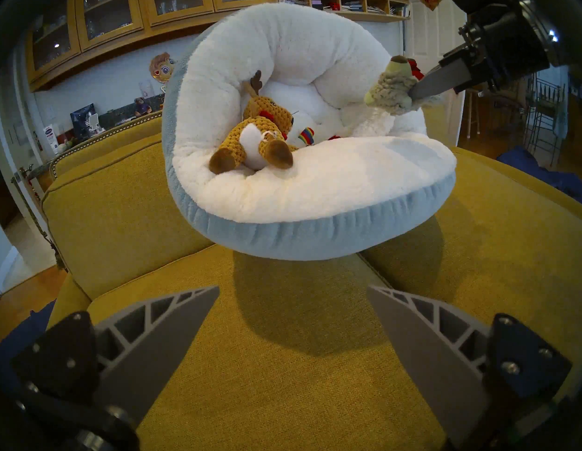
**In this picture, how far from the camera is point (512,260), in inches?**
12.4 in

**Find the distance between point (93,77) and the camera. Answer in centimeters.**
122.2 cm

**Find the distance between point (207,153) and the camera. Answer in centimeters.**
25.5 cm

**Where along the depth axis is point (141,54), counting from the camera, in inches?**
51.9 in

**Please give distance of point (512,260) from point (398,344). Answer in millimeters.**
406 mm

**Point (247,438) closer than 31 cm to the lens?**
yes

